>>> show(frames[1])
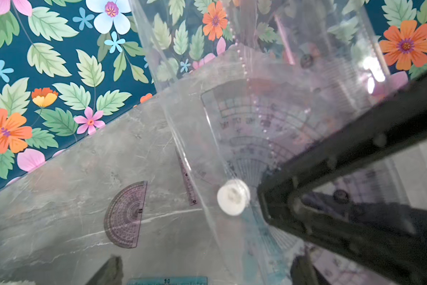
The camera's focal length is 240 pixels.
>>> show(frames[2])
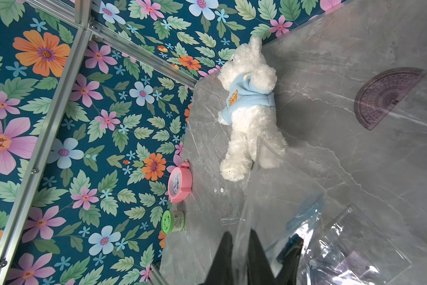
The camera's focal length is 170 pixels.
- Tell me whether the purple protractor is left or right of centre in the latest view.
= right
